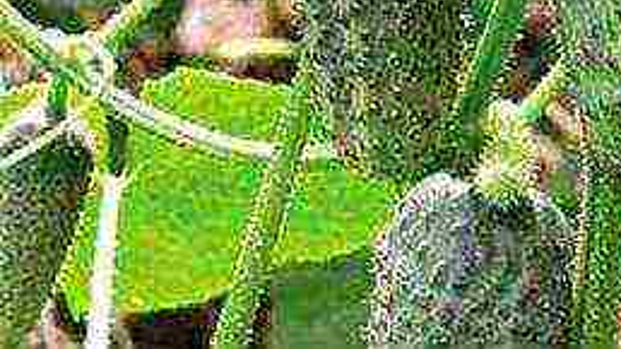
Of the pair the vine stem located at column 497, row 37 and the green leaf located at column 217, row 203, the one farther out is the green leaf.
